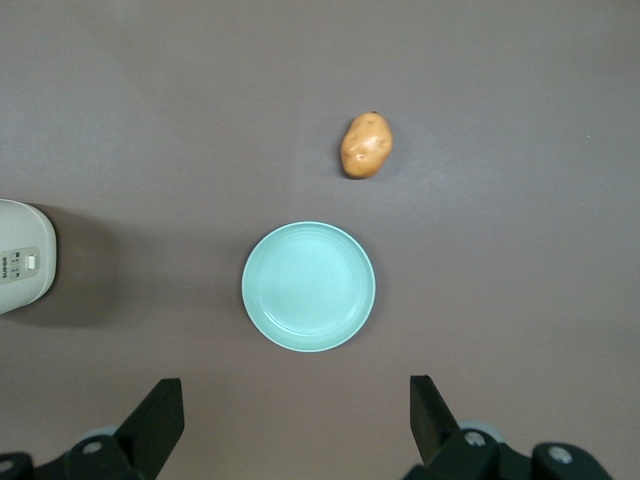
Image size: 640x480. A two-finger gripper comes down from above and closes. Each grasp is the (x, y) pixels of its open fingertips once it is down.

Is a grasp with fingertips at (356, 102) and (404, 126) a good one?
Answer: No

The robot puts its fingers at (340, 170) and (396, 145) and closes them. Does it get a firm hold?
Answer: Yes

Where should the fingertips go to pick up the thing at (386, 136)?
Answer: [[339, 134], [392, 160]]

